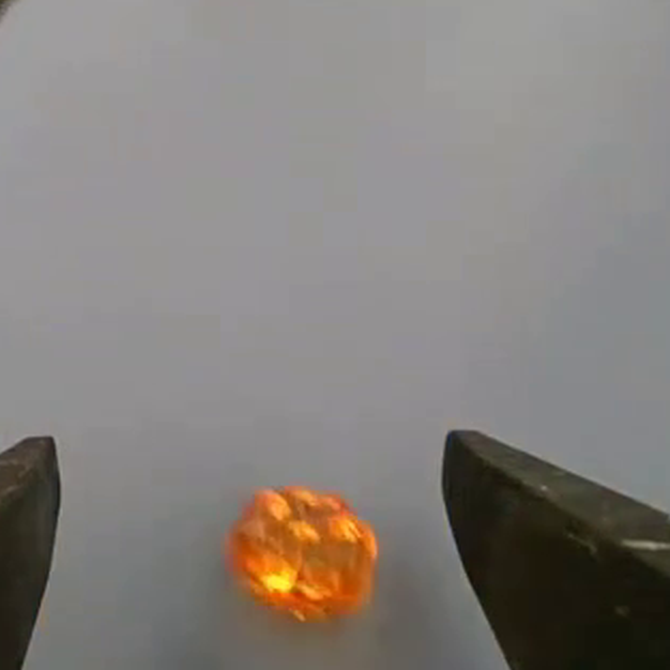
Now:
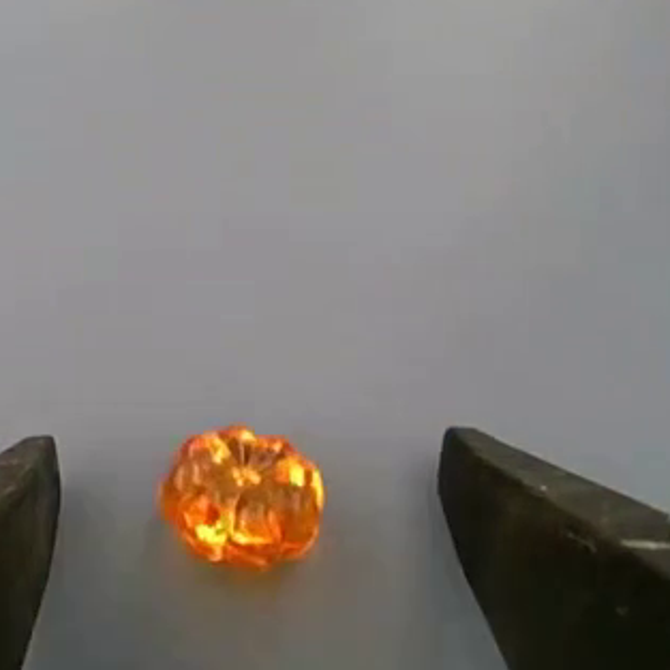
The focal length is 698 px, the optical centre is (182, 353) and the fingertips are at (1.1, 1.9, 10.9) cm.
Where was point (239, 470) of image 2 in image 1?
[298, 525]
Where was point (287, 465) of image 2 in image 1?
[340, 520]
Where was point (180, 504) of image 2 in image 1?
[246, 554]
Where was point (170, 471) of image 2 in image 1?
[236, 525]
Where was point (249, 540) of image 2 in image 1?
[311, 592]
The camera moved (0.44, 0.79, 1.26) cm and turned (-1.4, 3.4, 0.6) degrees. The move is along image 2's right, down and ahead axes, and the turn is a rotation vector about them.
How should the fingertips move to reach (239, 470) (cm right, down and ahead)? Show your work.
Same point in image 1: (298, 525)
Lens distortion: small
Corrected for the turn = (298, 525) rotated by (1.4, -3.4, -0.6) degrees = (257, 505)
Disparity in y = 505 - 470 = 35 px
Pixels from centre = 505 - 353 = 152 px
Depth = (focal length * move down - pixels from centre * move ahead) / disparity = (698 * 0.79 - 152 * 1.26) / 35 = (551.42 - 191.52) / 35 = 359.9 / 35 = 10.3 cm
Right of the camera = (x - centre x) * depth / focal length = (239 - 182) * 10.3 / 698 = 0.8 cm
Down from the camera = (y - centre y) * depth / focal length = (470 - 353) * 10.3 / 698 = 1.7 cm
From the fingertips = (right, down, depth) - fingertips = (0.8, 1.7, 10.3) - (1.1, 1.9, 10.9) = (-0.3, -0.2, -0.6) cm
Would closing now pinch that exact spot? yes
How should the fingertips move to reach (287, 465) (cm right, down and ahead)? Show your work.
Same point in image 1: (340, 520)
Lens distortion: small
Corrected for the turn = (340, 520) rotated by (1.4, -3.4, -0.6) degrees = (298, 499)
Disparity in y = 499 - 465 = 34 px
Pixels from centre = 499 - 353 = 146 px
Depth = (focal length * move down - pixels from centre * move ahead) / disparity = (698 * 0.79 - 146 * 1.26) / 34 = (551.42 - 183.96) / 34 = 367.46 / 34 = 10.8 cm
Right of the camera = (x - centre x) * depth / focal length = (287 - 182) * 10.8 / 698 = 1.6 cm
Down from the camera = (y - centre y) * depth / focal length = (465 - 353) * 10.8 / 698 = 1.7 cm
From the fingertips = (right, down, depth) - fingertips = (1.6, 1.7, 10.8) - (1.1, 1.9, 10.9) = (0.5, -0.2, -0.1) cm
Would closing now pinch that exact spot? yes
